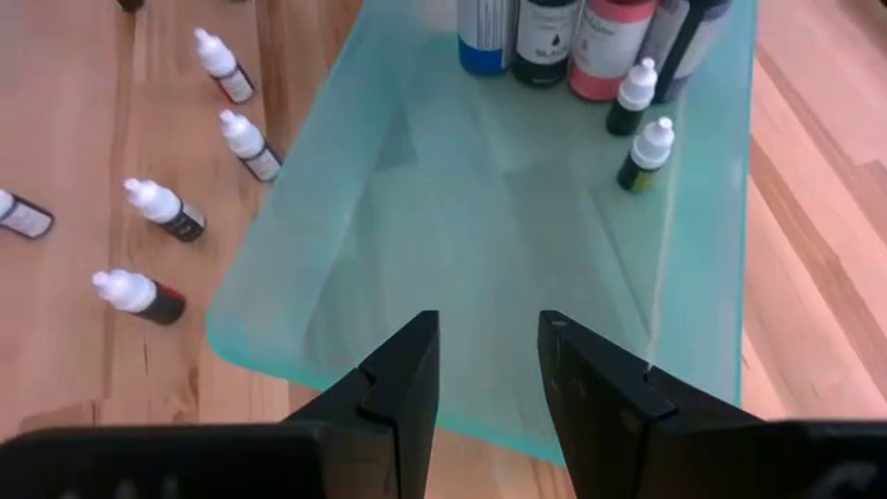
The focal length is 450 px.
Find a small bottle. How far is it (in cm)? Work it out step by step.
Position in the image: (153, 198)
Opposite edges: (125, 181), (201, 233)
Size in the image = √((201 - 125)² + (233 - 181)²) = 92 px
Physical size ≈ 4.7 cm
Depth = focal length × physical size / size in the image = 450 × 4.7 / 92 = 23.0 cm
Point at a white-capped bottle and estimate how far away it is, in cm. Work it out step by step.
Position in the image: (247, 143)
Opposite edges: (221, 112), (275, 175)
Size in the image = √((275 - 221)² + (175 - 112)²) = 83 px
Physical size ≈ 4.6 cm
Depth = focal length × physical size / size in the image = 450 × 4.6 / 83 = 24.9 cm
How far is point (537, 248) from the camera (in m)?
0.243
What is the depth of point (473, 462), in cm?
20.4
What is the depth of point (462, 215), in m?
0.253
